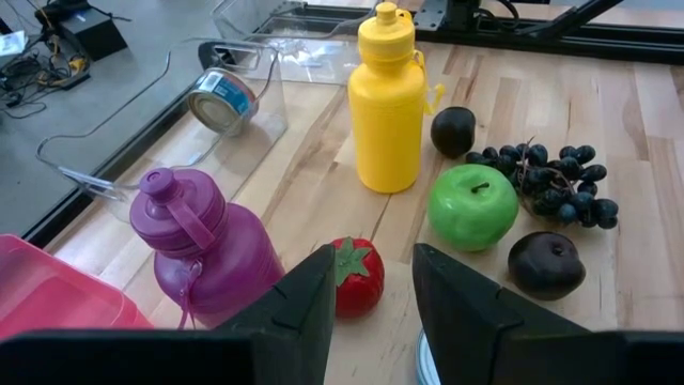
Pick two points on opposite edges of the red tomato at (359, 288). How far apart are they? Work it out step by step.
Physical span ≈ 6.5 cm
Edge pixels: (356, 237), (361, 316)
Span in pixels = sqrt((361 - 356)^2 + (316 - 237)^2) = 79 px
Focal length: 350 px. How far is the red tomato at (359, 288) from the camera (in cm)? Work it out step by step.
Distance from the camera = focal length * physical span / span in pixels = 350 * 6.5 / 79 = 28.8 cm
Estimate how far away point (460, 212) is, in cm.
30.1
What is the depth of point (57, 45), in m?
2.75
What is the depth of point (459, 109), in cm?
40.8
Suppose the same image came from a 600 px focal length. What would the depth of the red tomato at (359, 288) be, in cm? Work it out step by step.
Distance from the camera = focal length * physical span / span in pixels = 600 * 6.5 / 79 = 49.4 cm
